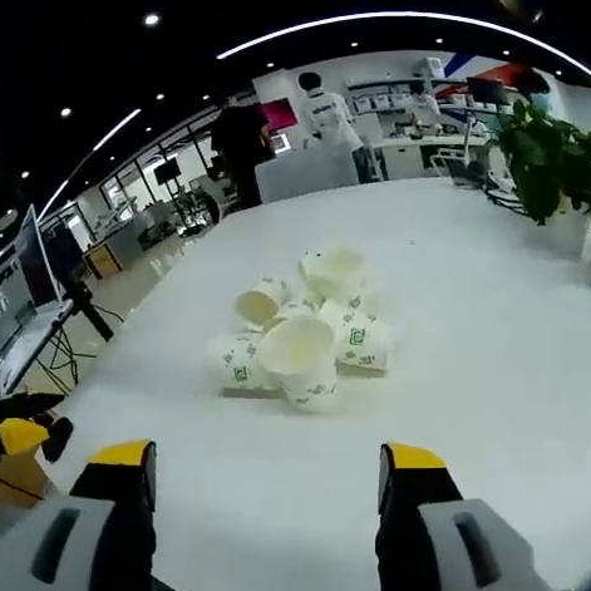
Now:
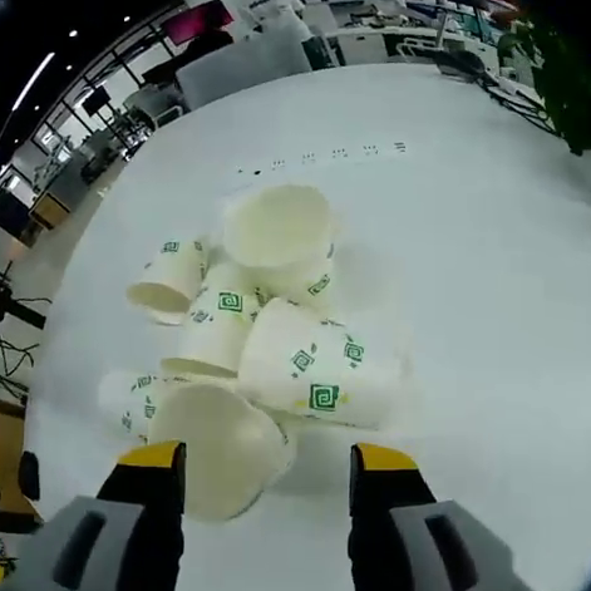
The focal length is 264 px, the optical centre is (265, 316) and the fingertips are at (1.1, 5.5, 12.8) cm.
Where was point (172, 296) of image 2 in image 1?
[266, 306]
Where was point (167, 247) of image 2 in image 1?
[265, 279]
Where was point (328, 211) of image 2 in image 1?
[364, 261]
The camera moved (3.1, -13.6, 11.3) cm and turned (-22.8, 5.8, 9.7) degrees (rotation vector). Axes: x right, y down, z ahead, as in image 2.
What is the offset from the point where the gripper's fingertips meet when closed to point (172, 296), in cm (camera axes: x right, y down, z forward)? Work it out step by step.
Match in image 1: (266, 306)
Lens distortion: small
With the camera's turn undone = (266, 306) rotated by (22.8, -5.8, -9.7) degrees = (226, 196)
Disparity in y = 196 − 296 = -100 px
Pixels from centre = 196 − 316 = -120 px
Depth = (focal length × move down − pixels from centre × move ahead) ÷ disparity = (264 × (-13.6) − (-120) × 11.3) ÷ (-100) = (-3590.4 − (-1356)) ÷ (-100) = -2234.4 ÷ (-100) = 22.3 cm
Right of the camera ≈ -8.2 cm
Down from the camera ≈ -1.7 cm
Offset = (right, down, depth) − fingertips = (-8.2, -1.7, 22.3) − (1.1, 5.5, 12.8) = (-9.3, -7.2, 9.5) cm
Between the fingers? no
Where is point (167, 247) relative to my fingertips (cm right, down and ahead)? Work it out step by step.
Match in image 1: (265, 279)
Lens distortion: small
With the camera's turn undone = (265, 279) rotated by (22.8, -5.8, -9.7) degrees = (219, 162)
Disparity in y = 162 − 247 = -85 px
Pixels from centre = 162 − 316 = -154 px
Depth = (focal length × move down − pixels from centre × move ahead) ÷ disparity = (264 × (-13.6) − (-154) × 11.3) ÷ (-85) = (-3590.4 − (-1740.2)) ÷ (-85) = -1850.2 ÷ (-85) = 21.8 cm
Right of the camera ≈ -8.7 cm
Down from the camera ≈ -6.1 cm
Offset = (right, down, depth) − fingertips = (-8.7, -6.1, 21.8) − (1.1, 5.5, 12.8) = (-9.8, -11.6, 9.0) cm
Between the fingers? no
